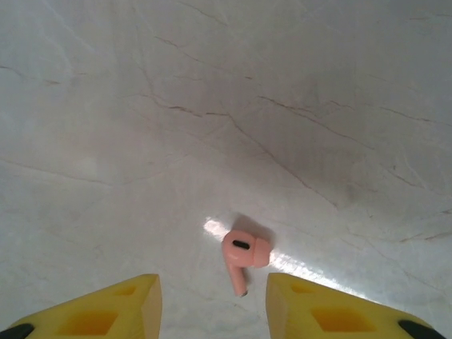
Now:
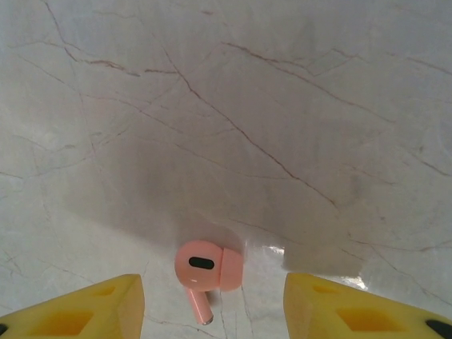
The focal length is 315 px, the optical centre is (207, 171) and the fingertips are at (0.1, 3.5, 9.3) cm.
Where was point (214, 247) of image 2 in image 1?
[250, 236]
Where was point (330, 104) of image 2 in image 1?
[330, 136]
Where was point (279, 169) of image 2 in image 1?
[296, 181]
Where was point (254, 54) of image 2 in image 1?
[279, 104]
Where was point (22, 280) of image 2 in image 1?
[103, 263]
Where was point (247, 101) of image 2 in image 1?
[274, 134]
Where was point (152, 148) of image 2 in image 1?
[208, 165]
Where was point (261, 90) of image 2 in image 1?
[283, 127]
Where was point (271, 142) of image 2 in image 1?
[290, 162]
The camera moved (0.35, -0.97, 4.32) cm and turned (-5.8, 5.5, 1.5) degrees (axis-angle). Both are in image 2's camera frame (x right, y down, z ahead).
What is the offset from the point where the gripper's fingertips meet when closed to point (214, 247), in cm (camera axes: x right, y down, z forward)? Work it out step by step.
Same point in image 1: (250, 236)
Lens distortion: small
Without the rotation = (250, 236) rotated by (5.8, -5.5, -1.5) degrees = (220, 202)
Shift in y = 202 - 247 = -45 px
Pixels from centre = 202 - 171 = 31 px
Depth = (focal length * move down - pixels from centre * move ahead) / shift = (315 * (-0.97) - 31 * 4.32) / (-45) = (-305.55 - 133.92) / (-45) = -439.47 / (-45) = 9.8 cm
Right of the camera = (x - centre x) * depth / focal length = (214 - 207) * 9.8 / 315 = 0.2 cm
Down from the camera = (y - centre y) * depth / focal length = (247 - 171) * 9.8 / 315 = 2.4 cm
From the fingertips = (right, down, depth) - fingertips = (0.2, 2.4, 9.8) - (0.1, 3.5, 9.3) = (0.1, -1.1, 0.5) cm
Is that point where the fingertips would close? maybe
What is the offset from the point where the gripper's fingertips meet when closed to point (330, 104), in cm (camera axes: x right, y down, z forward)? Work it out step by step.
Same point in image 1: (330, 136)
Lens distortion: small
Without the rotation = (330, 136) rotated by (5.8, -5.5, -1.5) degrees = (297, 102)
Shift in x = 297 - 330 = -33 px
Pixels from centre = 297 - 207 = 90 px
Depth = (focal length * move right - pixels from centre * move ahead) / shift = (315 * 0.35 - 90 * 4.32) / (-33) = (110.25 - 388.8) / (-33) = -278.55 / (-33) = 8.4 cm
Right of the camera = (x - centre x) * depth / focal length = (330 - 207) * 8.4 / 315 = 3.3 cm
Down from the camera = (y - centre y) * depth / focal length = (104 - 171) * 8.4 / 315 = -1.8 cm
From the fingertips = (right, down, depth) - fingertips = (3.3, -1.8, 8.4) - (0.1, 3.5, 9.3) = (3.2, -5.3, -0.9) cm
Is that point where the fingertips would close? no
